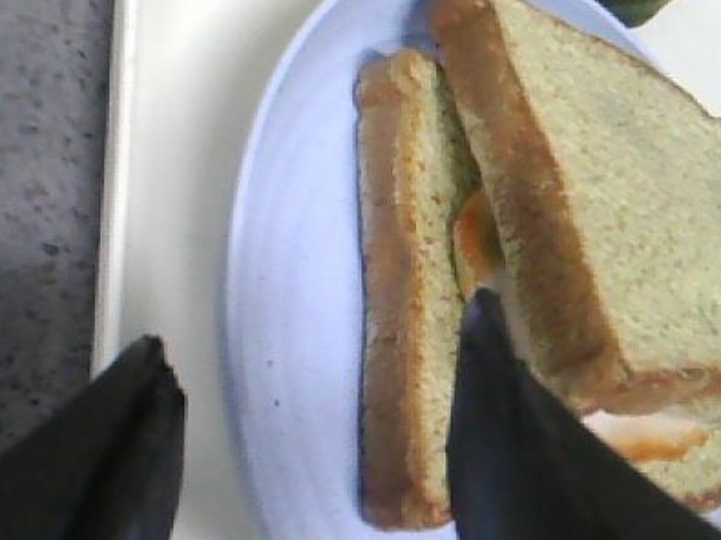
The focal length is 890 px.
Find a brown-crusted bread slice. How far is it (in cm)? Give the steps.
Pixel: (417, 170)
Endpoints: (415, 51), (422, 526)
Apparent size = √((422 - 415)² + (526 - 51)²) = 475 px
Actual size ≈ 11.4 cm
Depth = focal length · actual size / apparent size = 890 · 11.4 / 475 = 21.4 cm
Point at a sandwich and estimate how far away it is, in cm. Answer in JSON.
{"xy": [648, 261], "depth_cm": 20.5}
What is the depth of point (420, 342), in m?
0.207
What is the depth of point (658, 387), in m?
0.186
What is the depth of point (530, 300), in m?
0.189
